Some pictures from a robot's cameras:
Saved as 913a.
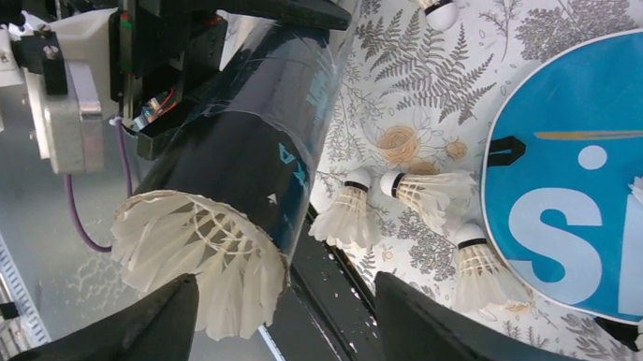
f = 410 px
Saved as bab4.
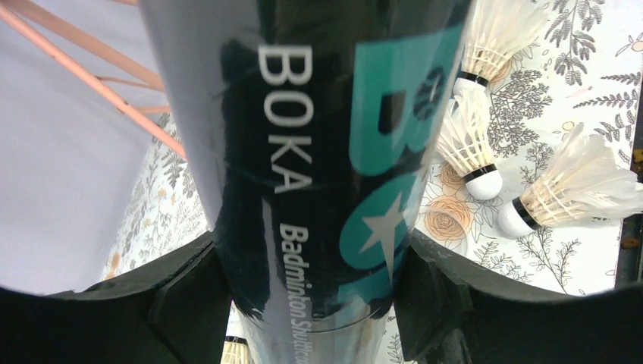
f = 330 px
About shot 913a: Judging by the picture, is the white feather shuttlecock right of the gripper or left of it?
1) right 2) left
1
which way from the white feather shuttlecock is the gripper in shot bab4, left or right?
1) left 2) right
1
